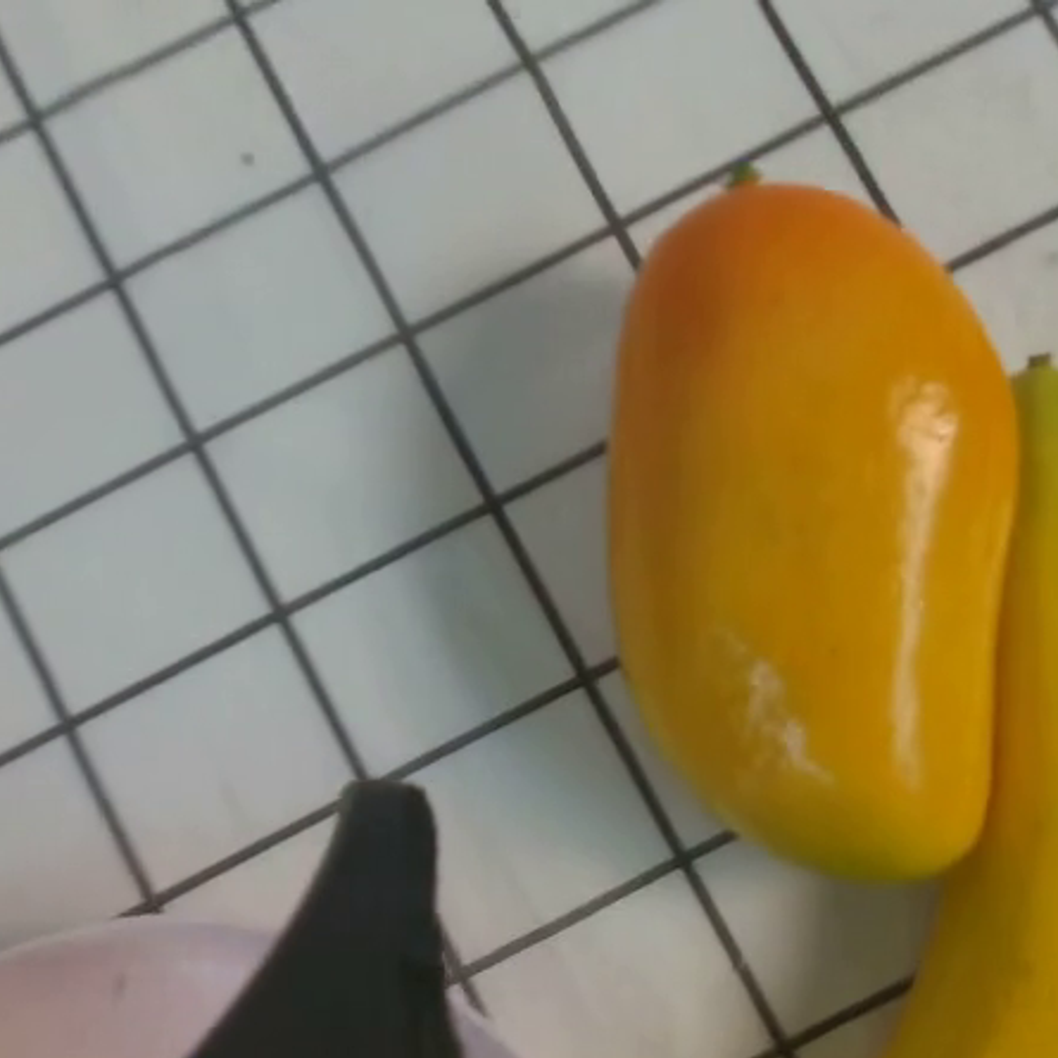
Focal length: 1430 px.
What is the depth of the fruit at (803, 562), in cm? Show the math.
Real span ≈ 11.0 cm
Edge pixels: (778, 849), (837, 196)
Span in the image = √((837 - 778)² + (849 - 196)²) = 656 px
Depth = focal length · real span / span in the image = 1430 · 11.0 / 656 = 24.0 cm
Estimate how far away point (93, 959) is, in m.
0.277
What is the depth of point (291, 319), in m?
0.298
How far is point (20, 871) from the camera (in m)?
0.290
